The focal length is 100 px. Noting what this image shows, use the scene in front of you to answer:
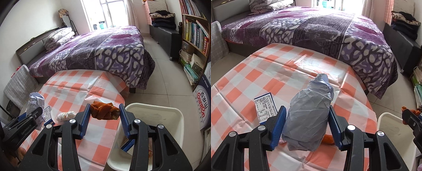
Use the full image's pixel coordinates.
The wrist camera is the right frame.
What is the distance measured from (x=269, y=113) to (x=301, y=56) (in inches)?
11.54

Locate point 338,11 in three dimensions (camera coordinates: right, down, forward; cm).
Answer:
(35.7, -112.1, 123.8)

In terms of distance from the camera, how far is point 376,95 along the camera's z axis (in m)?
0.476

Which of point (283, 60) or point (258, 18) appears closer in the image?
point (283, 60)

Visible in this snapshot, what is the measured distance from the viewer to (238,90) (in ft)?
0.945

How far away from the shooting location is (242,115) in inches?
9.21

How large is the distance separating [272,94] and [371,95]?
647 mm

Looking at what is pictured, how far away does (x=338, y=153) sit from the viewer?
7.89 inches

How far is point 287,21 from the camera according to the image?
57.7 cm

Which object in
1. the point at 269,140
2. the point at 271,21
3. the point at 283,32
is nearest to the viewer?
the point at 269,140

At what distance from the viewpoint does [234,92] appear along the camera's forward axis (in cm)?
28.0

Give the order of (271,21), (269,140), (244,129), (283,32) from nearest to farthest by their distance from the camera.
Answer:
(269,140), (244,129), (283,32), (271,21)

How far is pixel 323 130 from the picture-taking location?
0.321 ft

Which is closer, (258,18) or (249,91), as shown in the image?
(249,91)

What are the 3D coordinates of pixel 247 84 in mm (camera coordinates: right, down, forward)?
(-249, -4, 312)

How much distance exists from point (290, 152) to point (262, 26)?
75.7cm

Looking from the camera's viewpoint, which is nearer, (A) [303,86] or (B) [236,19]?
(A) [303,86]

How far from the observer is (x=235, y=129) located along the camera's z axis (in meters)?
0.201

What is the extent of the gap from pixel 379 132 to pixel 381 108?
0.672m

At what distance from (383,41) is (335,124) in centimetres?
62.3

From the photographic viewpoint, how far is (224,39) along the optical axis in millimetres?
774

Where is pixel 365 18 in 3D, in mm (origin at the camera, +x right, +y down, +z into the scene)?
(734, -958, 1123)

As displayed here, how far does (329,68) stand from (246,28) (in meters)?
0.779
